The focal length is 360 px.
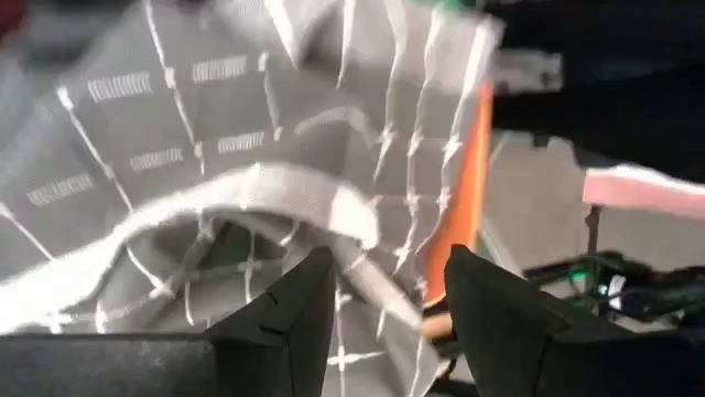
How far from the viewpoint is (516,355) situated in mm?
66

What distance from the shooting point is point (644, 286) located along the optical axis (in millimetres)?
421

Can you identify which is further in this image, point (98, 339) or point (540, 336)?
point (540, 336)

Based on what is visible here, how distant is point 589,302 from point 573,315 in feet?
1.668

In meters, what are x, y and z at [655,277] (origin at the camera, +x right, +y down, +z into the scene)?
(0.356, 0.090, 0.418)

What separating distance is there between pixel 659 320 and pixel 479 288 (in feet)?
1.573

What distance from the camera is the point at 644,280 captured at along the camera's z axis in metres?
0.425

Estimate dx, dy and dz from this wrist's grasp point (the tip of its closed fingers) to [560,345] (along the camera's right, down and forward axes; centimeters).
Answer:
(2.1, 0.3, -5.6)

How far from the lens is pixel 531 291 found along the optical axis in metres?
0.073

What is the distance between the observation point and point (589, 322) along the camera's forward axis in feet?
0.198

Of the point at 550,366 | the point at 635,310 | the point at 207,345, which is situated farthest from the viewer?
the point at 635,310

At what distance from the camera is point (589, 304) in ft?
1.561

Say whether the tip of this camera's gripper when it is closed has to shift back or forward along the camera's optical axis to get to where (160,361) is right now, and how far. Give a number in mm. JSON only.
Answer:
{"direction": "back", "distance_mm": 74}

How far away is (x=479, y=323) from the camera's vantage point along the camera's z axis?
80mm

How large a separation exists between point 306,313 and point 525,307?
41 mm

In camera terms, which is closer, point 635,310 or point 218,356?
point 218,356

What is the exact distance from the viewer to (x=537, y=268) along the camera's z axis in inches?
18.22

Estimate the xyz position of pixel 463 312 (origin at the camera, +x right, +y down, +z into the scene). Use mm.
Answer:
(27, 28, 89)

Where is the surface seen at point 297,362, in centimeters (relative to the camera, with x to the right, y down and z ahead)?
(-1.0, 2.9, 6.3)

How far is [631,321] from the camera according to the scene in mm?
440

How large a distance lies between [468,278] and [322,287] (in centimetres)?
3.5

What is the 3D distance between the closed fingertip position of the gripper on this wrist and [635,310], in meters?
0.476

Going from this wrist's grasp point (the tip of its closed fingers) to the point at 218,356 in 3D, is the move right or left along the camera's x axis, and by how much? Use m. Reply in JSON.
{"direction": "left", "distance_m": 0.024}

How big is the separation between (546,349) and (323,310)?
46mm

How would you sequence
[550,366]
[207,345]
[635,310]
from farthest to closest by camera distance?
1. [635,310]
2. [550,366]
3. [207,345]

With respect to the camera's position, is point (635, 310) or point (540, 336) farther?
point (635, 310)
